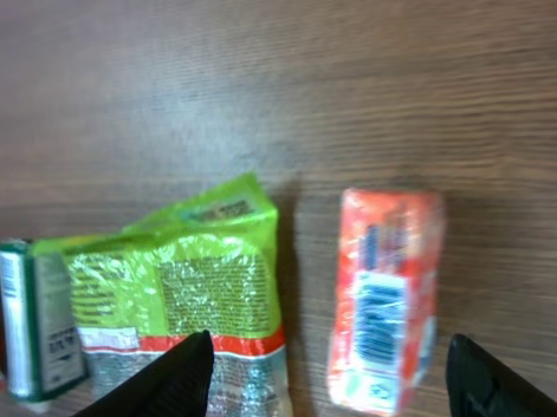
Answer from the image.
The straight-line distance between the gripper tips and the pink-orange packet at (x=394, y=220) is 0.044 m.
